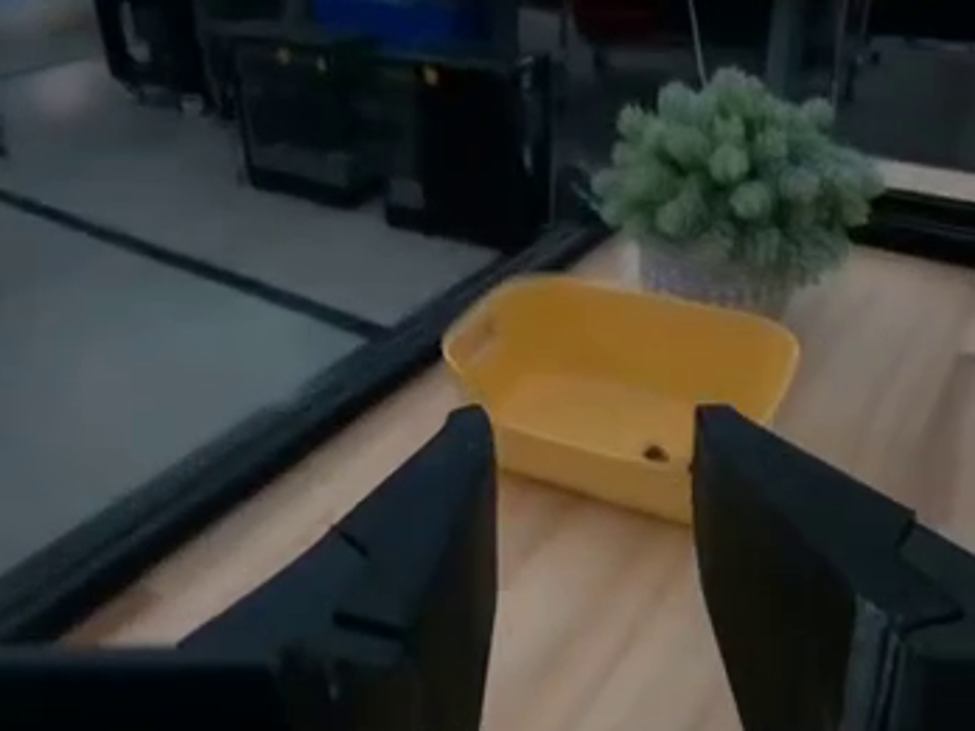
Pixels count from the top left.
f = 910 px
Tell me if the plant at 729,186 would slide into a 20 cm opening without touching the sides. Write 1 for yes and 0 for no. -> 1
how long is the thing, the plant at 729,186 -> 14.1 cm
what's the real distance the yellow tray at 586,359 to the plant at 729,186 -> 11.9 cm
